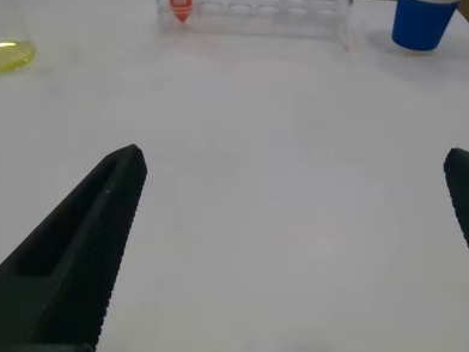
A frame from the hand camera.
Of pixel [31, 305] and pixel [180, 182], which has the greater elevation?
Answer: pixel [31, 305]
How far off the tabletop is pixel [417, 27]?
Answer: 3.8 centimetres
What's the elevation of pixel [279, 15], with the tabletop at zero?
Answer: 2.9 centimetres
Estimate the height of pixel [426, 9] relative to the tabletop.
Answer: 6.1 centimetres
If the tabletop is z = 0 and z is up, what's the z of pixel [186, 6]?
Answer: 3.1 centimetres
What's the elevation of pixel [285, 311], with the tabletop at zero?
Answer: 0.0 centimetres
